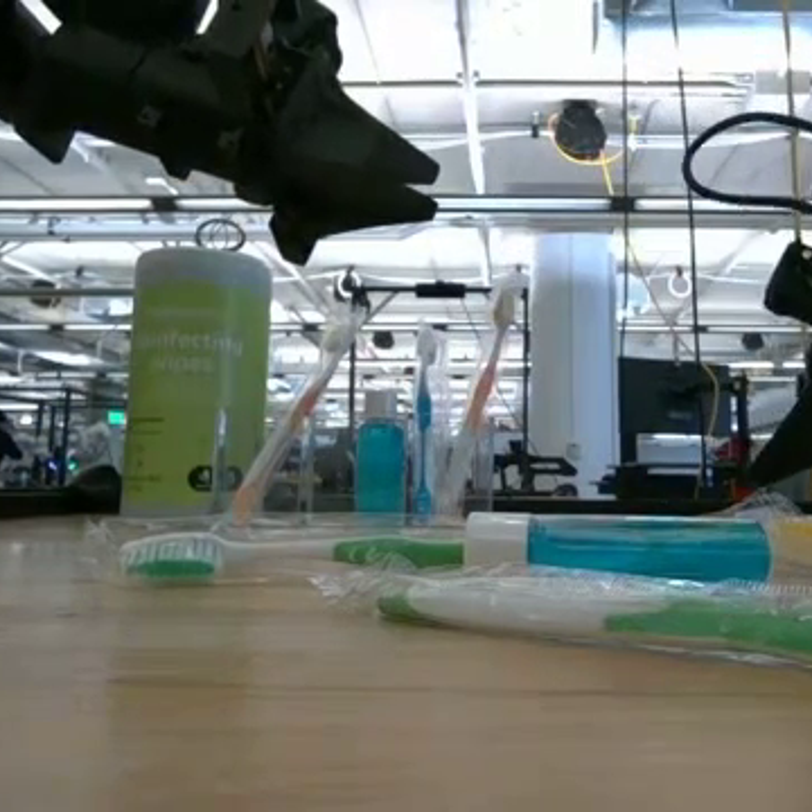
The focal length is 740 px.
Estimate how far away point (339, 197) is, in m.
0.409
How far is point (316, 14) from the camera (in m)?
0.386
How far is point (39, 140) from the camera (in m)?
0.381
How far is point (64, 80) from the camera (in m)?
0.367
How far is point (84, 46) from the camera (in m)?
0.365
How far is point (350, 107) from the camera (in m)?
0.360
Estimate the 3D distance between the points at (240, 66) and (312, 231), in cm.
12.5
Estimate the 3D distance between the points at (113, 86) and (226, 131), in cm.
6.1
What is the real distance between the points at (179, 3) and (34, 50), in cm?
8.1
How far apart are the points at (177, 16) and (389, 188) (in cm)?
14.3
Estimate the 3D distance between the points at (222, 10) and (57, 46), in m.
0.125
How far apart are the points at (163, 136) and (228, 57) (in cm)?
9.8
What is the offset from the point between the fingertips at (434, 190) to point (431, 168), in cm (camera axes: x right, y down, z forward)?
0.1, -0.5, -2.0
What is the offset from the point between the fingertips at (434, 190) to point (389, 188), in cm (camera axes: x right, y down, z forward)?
-2.7, -0.7, 2.0
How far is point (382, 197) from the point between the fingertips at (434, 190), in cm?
3.5
